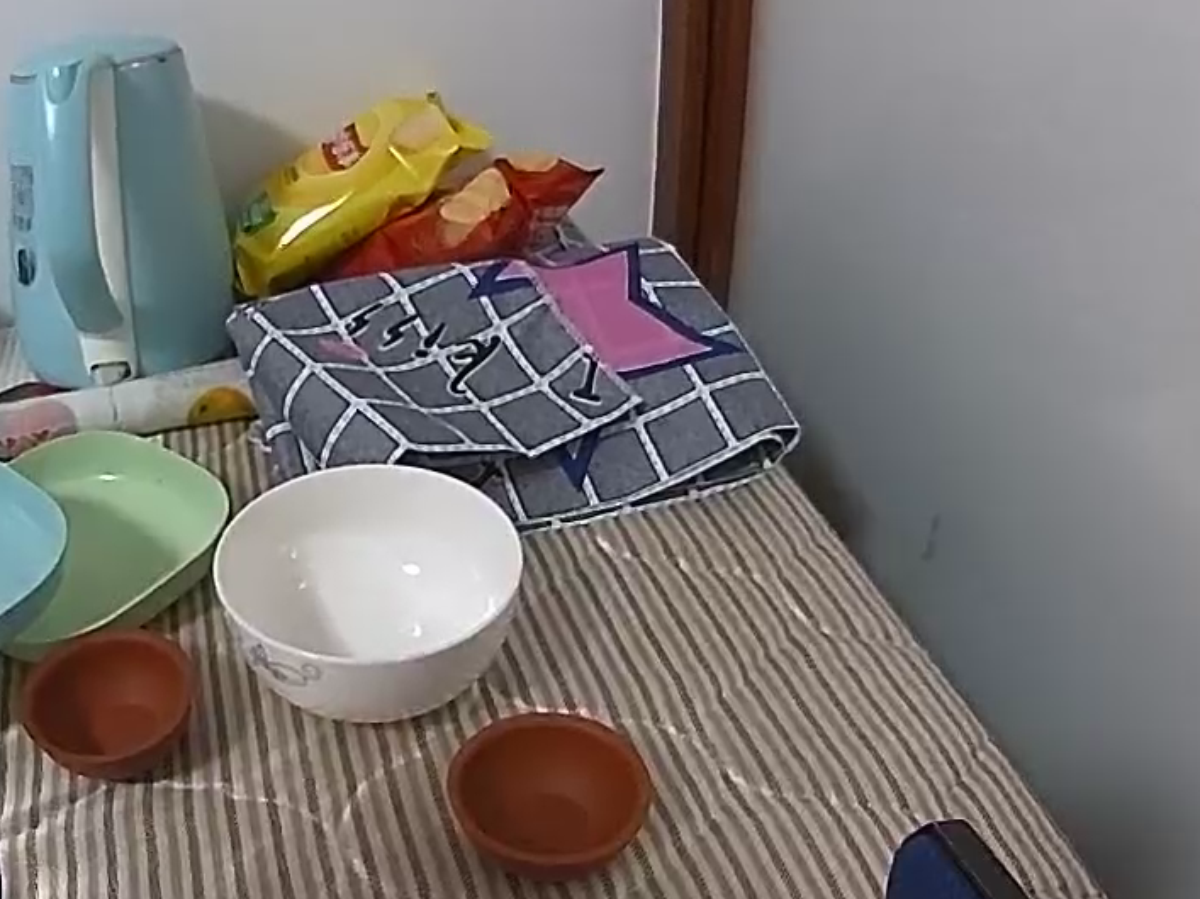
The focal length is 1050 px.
Prompt: If the robot picked up the white bowl at (362,587), which horizontal direction would it need to carry it to reach the small brown bowl at (552,794)?
(A) right
(B) left
Response: (A) right

Prompt: To end up at the light blue kettle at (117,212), does the small brown bowl at (552,794) have to move farther from the camera or closer to it?
(A) farther
(B) closer
Response: (A) farther

Prompt: Horizontally in the photo, is the path from the light blue kettle to the small brown bowl at (552,794) to the right or to the left?
(A) right
(B) left
Response: (A) right

Prompt: Measured against the green plate at (146,519), does the white bowl at (362,587) sit left or right in the frame?
(A) left
(B) right
Response: (B) right

Prompt: Quick check: is the white bowl at (362,587) less than 1.9 inches wide?
(A) Yes
(B) No
Response: (B) No

